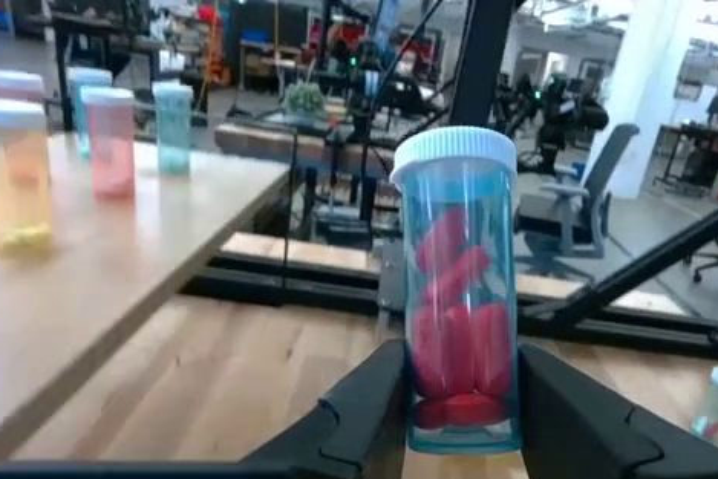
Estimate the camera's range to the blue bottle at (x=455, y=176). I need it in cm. The camera is 9.7 cm from the blue bottle at (x=455, y=176).
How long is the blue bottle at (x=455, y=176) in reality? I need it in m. Estimated 0.062 m.
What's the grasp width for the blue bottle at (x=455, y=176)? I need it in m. It's about 0.021 m across.
